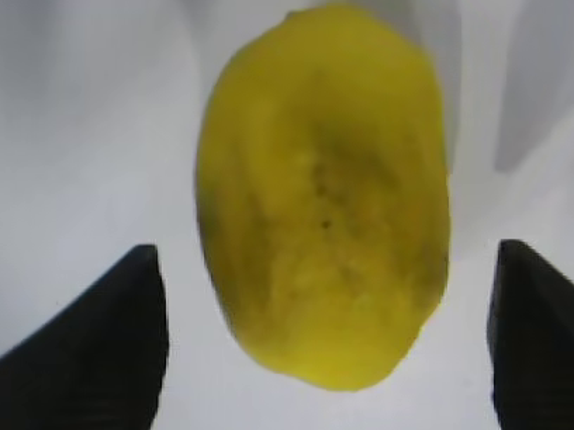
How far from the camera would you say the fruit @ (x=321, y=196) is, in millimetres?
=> 109 mm
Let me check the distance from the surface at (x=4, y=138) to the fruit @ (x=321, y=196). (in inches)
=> 3.8 in
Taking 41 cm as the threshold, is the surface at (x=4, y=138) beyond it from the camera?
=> no
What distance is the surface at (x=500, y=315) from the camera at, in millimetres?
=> 110 mm
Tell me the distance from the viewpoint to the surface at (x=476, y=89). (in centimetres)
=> 14.1 cm
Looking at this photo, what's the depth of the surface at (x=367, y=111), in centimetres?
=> 10.8 cm
